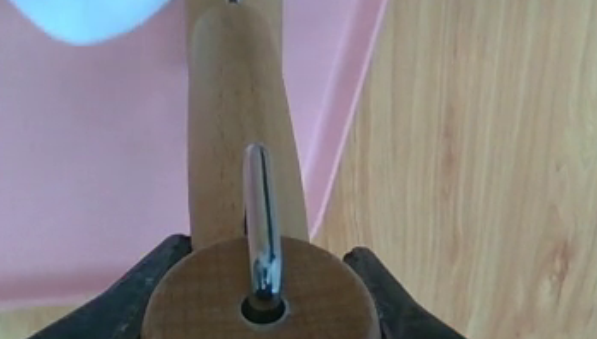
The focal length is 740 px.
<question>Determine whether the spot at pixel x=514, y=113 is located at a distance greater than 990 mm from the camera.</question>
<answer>No</answer>
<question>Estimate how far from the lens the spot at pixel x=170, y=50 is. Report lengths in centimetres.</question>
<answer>About 27.4 cm</answer>
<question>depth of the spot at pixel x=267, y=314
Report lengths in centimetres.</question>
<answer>About 9.4 cm</answer>
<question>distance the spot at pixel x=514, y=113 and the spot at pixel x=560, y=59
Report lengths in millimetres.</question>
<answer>About 40 mm</answer>
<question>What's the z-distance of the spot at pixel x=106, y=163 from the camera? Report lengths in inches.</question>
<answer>About 11.0 in</answer>
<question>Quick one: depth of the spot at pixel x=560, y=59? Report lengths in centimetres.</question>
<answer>About 40.1 cm</answer>
